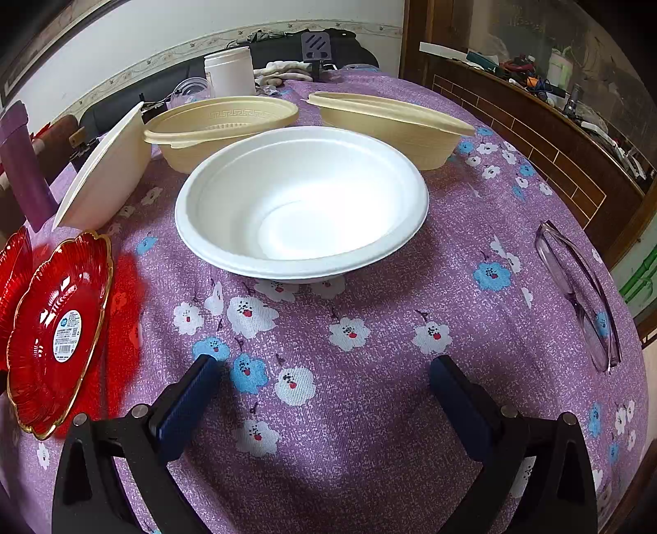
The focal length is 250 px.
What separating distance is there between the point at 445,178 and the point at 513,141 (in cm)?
79.0

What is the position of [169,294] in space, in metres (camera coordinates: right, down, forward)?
(-0.094, 0.007, 0.133)

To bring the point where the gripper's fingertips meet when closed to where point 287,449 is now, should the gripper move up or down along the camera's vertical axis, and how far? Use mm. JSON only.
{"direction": "down", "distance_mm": 35}

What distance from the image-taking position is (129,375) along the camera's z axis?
10.3cm

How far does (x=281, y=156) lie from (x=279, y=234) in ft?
0.191

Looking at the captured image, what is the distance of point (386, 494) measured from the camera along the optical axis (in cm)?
7.7

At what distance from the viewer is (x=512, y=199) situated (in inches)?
6.86

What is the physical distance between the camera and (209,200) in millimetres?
133

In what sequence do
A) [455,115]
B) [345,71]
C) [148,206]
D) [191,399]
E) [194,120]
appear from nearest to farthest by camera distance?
[191,399] → [148,206] → [194,120] → [455,115] → [345,71]

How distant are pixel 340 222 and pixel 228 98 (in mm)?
217

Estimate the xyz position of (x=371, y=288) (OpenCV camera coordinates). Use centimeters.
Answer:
(2.6, 0.3, 13.6)

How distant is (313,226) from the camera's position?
161 mm

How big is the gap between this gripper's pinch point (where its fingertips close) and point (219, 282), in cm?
7.2

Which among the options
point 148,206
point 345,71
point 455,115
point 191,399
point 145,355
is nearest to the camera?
point 191,399

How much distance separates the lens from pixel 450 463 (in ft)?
0.270

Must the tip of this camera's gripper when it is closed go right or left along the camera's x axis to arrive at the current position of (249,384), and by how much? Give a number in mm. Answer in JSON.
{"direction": "left", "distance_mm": 36}

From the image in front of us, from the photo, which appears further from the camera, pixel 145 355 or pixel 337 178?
pixel 337 178

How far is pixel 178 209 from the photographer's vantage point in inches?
4.29

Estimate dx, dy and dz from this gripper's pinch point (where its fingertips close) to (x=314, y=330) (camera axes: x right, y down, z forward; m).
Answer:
(-0.006, -0.013, -0.007)

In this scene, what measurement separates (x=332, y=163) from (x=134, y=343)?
173mm

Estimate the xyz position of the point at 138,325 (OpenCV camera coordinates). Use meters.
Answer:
(-0.112, 0.025, 0.121)

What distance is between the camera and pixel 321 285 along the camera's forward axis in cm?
13.6

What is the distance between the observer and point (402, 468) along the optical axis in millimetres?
83

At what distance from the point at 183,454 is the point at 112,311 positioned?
107 millimetres

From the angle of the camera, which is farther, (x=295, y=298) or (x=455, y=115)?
(x=455, y=115)

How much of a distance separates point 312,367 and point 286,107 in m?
0.231

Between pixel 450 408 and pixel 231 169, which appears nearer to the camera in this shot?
pixel 450 408
